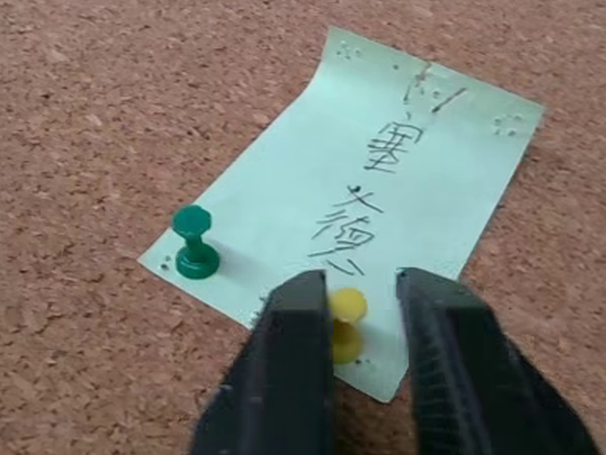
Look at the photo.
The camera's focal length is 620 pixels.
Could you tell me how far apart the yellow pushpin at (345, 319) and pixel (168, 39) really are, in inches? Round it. 4 in
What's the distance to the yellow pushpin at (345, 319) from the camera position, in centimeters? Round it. 9 cm
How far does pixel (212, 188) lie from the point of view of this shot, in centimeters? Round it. 12 cm
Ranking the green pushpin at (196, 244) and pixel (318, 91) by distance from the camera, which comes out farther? pixel (318, 91)
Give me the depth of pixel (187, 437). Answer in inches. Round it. 4 in
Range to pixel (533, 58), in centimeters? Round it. 16 cm
